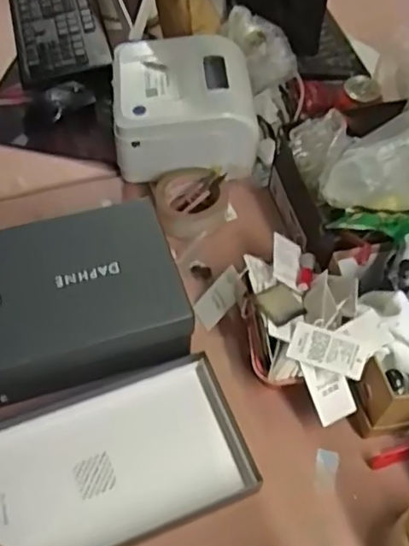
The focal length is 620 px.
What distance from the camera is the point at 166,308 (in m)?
0.674

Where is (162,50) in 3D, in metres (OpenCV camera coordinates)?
(-0.059, -0.316, 0.874)

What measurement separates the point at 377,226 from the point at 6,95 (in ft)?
2.041

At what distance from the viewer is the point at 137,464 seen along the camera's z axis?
671mm

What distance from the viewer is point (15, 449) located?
0.659 meters

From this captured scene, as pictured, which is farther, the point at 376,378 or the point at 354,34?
the point at 354,34

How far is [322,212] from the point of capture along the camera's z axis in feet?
2.502

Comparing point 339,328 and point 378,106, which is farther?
point 378,106

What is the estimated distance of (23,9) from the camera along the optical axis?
1.057 m

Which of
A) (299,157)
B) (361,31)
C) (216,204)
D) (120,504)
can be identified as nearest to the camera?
(120,504)

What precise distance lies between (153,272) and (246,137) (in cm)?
25.5

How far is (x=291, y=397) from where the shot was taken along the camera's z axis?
2.353 ft

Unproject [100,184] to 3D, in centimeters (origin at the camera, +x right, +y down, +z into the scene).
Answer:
(-15.0, -12.9, 89.9)

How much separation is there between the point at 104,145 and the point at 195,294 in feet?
0.914

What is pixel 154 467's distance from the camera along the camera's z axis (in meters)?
0.671

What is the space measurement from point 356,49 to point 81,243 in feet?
2.275

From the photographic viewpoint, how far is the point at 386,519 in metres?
0.640

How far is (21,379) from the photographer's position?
2.169 feet

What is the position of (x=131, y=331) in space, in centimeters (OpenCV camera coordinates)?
(-7.8, 6.2, 66.5)

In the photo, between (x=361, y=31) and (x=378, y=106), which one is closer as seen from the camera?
(x=378, y=106)

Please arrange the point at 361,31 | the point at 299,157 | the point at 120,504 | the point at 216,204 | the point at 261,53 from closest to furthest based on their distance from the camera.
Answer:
the point at 120,504 < the point at 299,157 < the point at 216,204 < the point at 261,53 < the point at 361,31

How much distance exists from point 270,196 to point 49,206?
322 mm

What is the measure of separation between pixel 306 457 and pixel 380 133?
41.2cm
